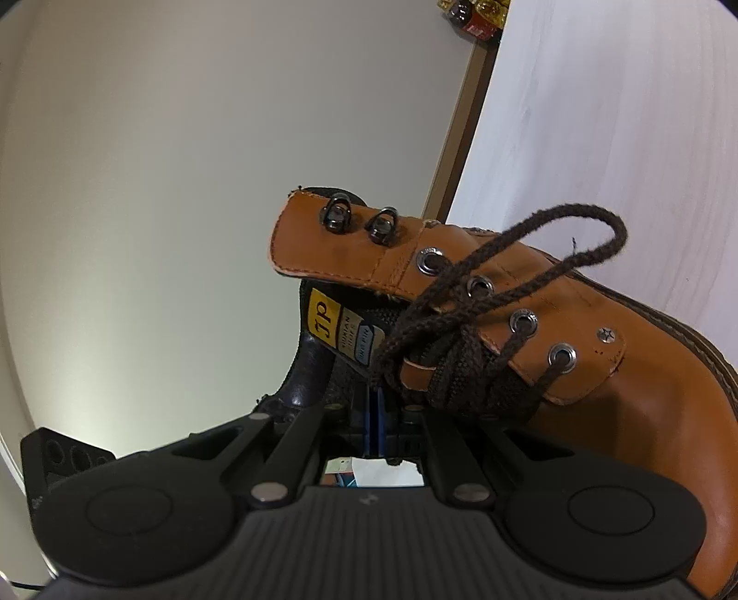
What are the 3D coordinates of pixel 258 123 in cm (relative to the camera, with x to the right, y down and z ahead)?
(-46.6, -78.9, 118.5)

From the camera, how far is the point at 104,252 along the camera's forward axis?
46.77 inches

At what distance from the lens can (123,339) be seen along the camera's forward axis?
1395mm

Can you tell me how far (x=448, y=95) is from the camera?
1.33 m

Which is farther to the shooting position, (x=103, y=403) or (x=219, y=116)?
(x=103, y=403)

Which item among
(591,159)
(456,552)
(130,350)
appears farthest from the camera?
(130,350)

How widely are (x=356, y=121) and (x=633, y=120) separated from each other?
4.567ft

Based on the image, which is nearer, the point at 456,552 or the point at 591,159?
the point at 456,552

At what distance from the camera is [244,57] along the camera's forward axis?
1.03m

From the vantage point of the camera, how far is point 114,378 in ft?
4.80

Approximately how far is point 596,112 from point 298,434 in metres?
0.24

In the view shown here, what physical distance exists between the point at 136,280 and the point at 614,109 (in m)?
1.70

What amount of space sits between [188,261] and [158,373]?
2.159 ft

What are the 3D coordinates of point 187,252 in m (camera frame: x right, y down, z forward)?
(-0.812, -0.279, 1.335)

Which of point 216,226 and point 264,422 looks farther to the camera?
point 216,226

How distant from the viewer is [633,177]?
0.440ft

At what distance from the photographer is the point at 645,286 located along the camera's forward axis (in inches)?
5.18

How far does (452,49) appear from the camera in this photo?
1.22 metres

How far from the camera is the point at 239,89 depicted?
109.3cm

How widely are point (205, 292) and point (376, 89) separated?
1196 millimetres

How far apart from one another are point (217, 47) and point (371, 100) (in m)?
0.72

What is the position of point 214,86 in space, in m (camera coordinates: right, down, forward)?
(-0.642, -0.933, 1.050)

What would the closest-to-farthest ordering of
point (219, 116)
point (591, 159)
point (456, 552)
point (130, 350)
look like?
1. point (456, 552)
2. point (591, 159)
3. point (219, 116)
4. point (130, 350)
